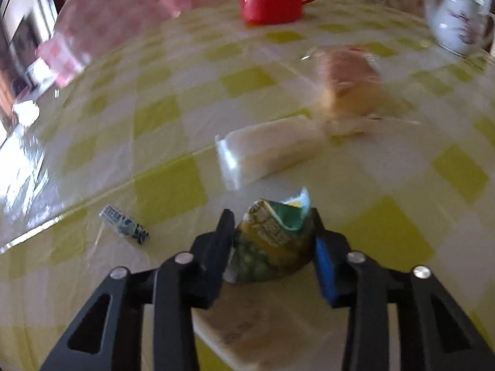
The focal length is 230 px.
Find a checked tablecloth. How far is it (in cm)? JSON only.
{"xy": [455, 172], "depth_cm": 14.8}
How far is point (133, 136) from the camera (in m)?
0.206
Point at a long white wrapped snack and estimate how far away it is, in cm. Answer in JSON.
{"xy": [268, 150], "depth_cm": 15.6}
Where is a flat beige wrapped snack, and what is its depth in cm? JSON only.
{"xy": [243, 333], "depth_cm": 9.4}
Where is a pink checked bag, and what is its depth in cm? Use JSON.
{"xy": [107, 14], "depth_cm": 61.2}
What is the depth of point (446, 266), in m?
0.102
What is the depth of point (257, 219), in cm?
10.3
